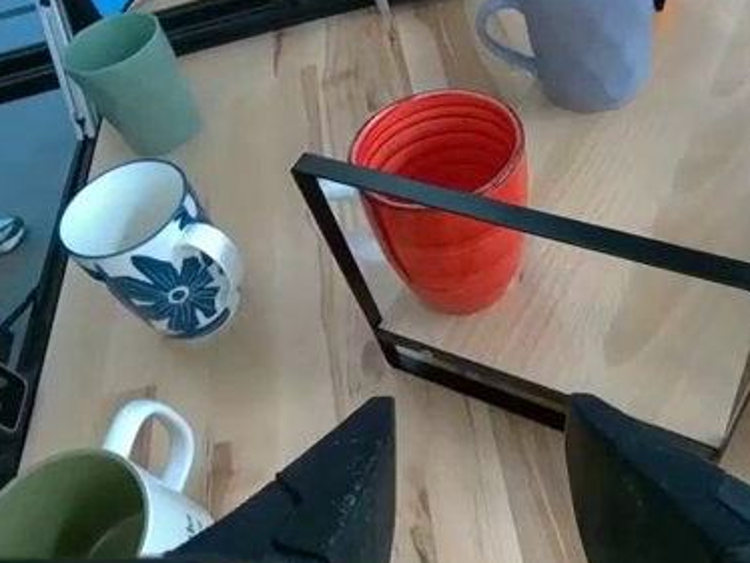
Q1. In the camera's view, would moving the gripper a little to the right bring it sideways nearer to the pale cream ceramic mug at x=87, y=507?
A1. No

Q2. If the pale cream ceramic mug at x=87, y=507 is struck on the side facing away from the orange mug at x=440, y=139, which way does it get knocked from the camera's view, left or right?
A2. Right

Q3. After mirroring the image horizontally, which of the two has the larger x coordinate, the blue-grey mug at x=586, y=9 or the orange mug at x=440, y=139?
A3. The orange mug

